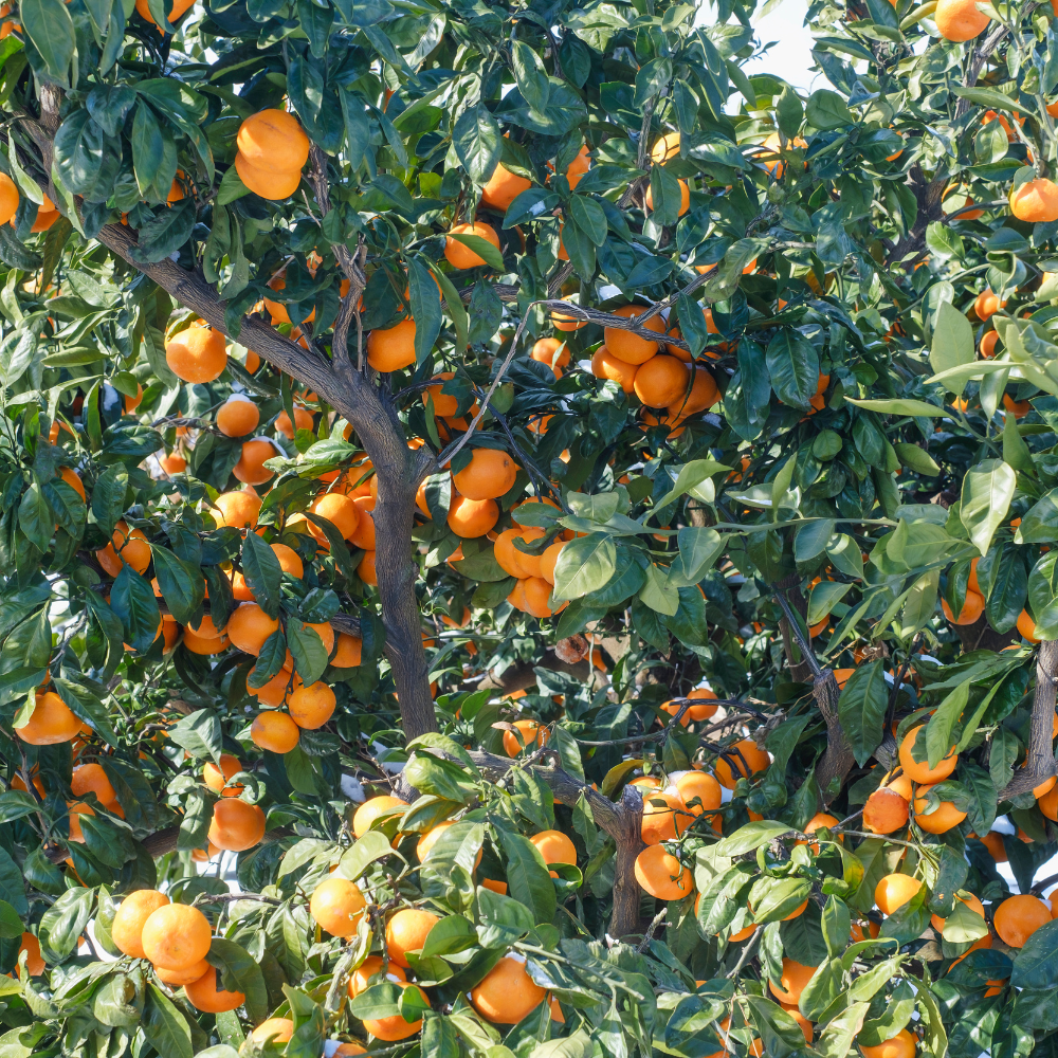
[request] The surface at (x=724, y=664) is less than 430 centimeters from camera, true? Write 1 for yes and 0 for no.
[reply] 1
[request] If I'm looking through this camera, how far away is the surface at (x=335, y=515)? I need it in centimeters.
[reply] About 193.5 centimeters
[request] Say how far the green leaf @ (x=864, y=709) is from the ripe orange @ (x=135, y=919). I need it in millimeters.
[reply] About 781 millimeters
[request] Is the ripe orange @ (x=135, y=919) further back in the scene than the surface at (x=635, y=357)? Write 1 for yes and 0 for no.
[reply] 0
